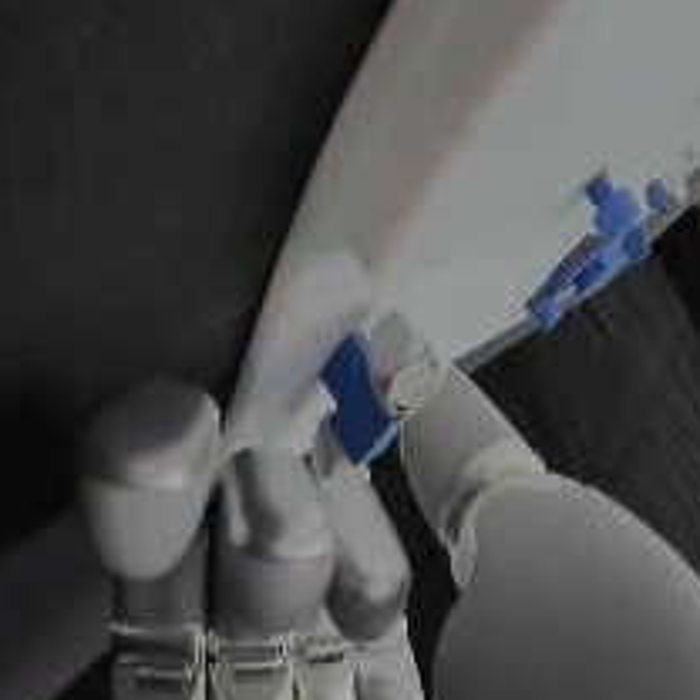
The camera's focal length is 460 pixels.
Operator: The spot at pixel <243, 365> vs the spot at pixel <580, 442>: is the first one nearer the camera? Reply YES or NO.
Robot: YES
Operator: Which sits in front relative to the camera, the spot at pixel <432, 311> or the spot at pixel <412, 42>?
Robot: The spot at pixel <412, 42>.
Operator: Work out how far the spot at pixel <567, 355> is from the camera's viewpoint. In inches, please. No need to be exact.
Robot: Maybe 46in.
Operator: For this image, determine the depth of the spot at pixel <82, 388>. In inches, please. No need to be exact.
Robot: About 3in from the camera.
